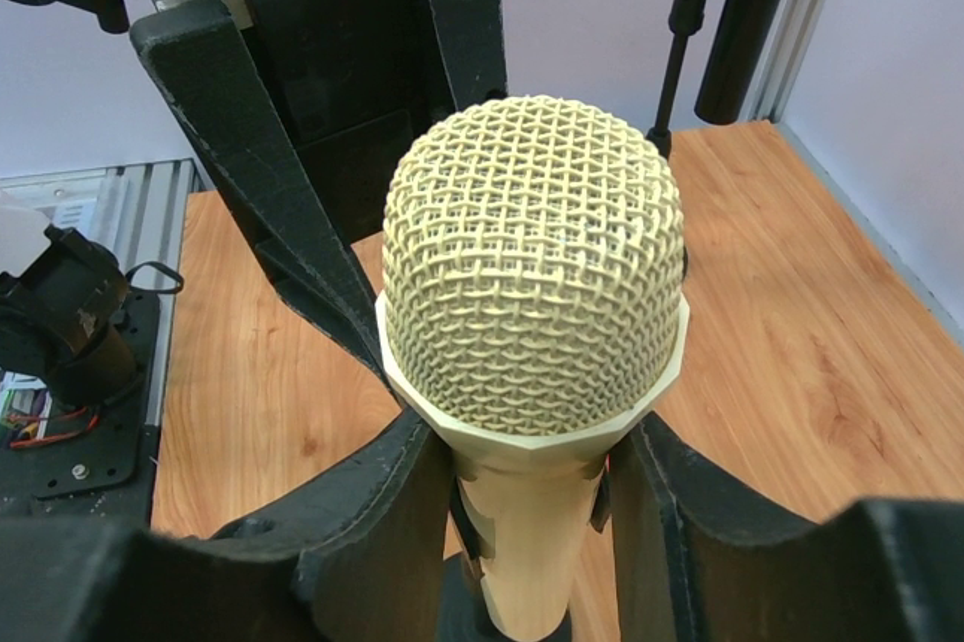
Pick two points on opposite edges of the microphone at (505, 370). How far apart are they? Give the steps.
Physical span ≈ 4.6 cm
Endpoints: (390, 378), (679, 360)
Span in the image = sqrt((679 - 390)^2 + (378 - 360)^2) = 290 px
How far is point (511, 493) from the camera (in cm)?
11.9
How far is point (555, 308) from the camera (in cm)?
8.2
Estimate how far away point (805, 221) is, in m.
0.70
